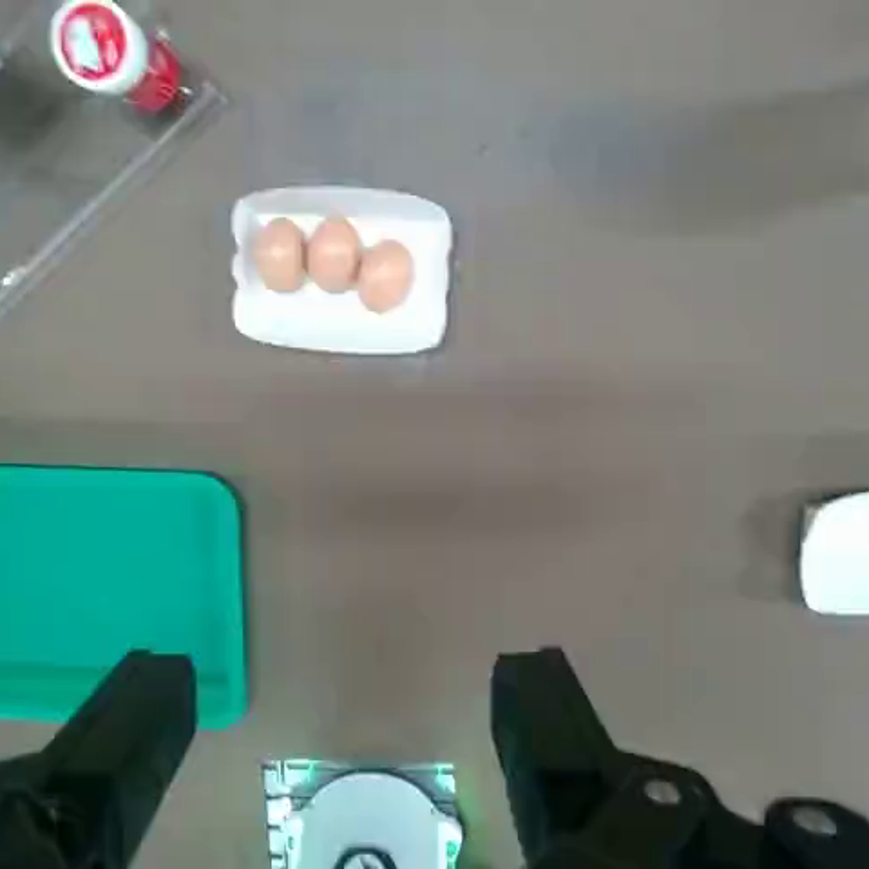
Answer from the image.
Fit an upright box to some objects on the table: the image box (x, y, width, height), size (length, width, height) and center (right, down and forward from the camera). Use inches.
- white object: [232, 186, 221, 169]; [6.9, 5.0, 0.9]; [-3.0, -5.3, 22.5] in

